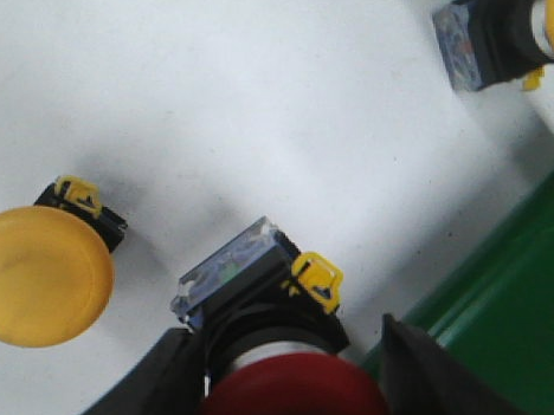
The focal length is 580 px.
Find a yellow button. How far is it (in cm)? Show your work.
Pixel: (34, 266)
Edge pixels: (34, 206), (34, 345)
Size in the image = 345 - 206 = 139 px
Physical size ≈ 3.7 cm
Distance from the camera = focal length · physical size / size in the image = 580 · 3.7 / 139 = 15.4 cm
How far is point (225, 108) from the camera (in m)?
0.23
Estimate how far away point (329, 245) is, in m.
0.25
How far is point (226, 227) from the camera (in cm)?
23.9
